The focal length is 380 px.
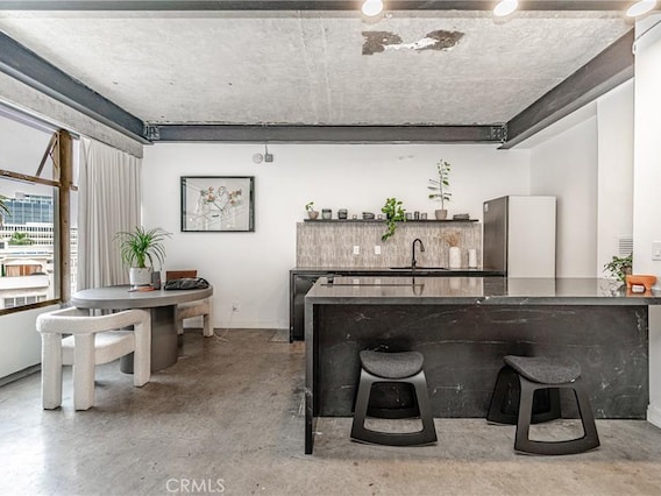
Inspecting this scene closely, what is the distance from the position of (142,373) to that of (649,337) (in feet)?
12.2

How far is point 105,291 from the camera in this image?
344cm

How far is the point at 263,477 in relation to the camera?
1934mm

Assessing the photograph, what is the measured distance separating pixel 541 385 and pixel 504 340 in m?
0.46

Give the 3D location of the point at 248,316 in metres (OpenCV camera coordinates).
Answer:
(-1.13, 0.93, 5.24)

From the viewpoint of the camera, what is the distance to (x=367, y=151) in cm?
528

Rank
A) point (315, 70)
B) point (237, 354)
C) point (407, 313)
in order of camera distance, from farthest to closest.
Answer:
point (237, 354) > point (315, 70) > point (407, 313)

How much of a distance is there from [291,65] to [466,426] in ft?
9.98

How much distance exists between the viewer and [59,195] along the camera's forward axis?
12.6ft

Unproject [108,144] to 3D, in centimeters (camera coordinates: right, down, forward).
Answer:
(-256, -119, 433)

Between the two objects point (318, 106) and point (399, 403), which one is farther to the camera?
point (318, 106)

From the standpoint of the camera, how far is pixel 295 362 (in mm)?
3801

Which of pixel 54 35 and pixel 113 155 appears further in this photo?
pixel 113 155

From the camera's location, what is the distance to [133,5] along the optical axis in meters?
2.21

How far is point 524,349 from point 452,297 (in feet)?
3.02

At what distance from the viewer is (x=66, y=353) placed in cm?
277

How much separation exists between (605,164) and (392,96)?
6.52ft

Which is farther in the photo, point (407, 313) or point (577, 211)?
point (577, 211)

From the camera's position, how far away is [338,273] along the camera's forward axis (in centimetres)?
475

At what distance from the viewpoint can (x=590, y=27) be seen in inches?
109

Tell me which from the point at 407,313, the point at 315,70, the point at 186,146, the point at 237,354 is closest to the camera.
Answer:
the point at 407,313

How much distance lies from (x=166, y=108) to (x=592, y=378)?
15.4ft

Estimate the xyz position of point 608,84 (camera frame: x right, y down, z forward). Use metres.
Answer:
(2.20, -1.30, 3.15)
